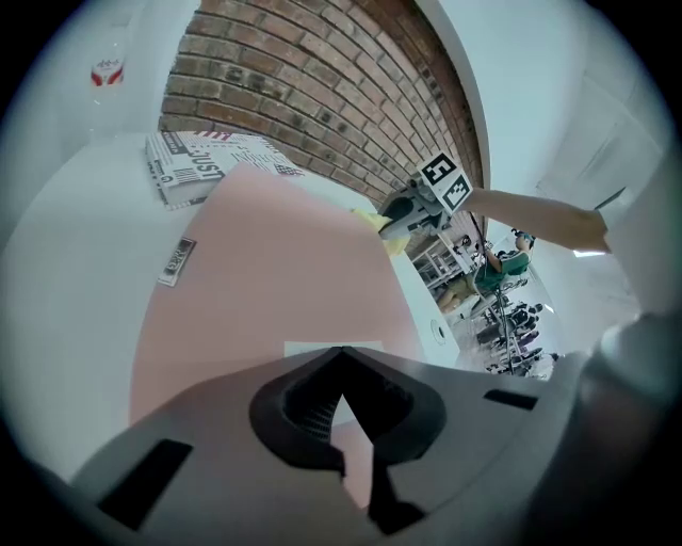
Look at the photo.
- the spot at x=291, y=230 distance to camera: 15.2 cm
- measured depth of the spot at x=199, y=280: 7.7 cm
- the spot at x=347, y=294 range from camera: 15.0 cm
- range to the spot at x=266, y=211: 14.7 cm
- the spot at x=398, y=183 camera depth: 83.4 cm
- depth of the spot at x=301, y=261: 14.4 cm
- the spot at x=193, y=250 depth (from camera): 8.2 cm
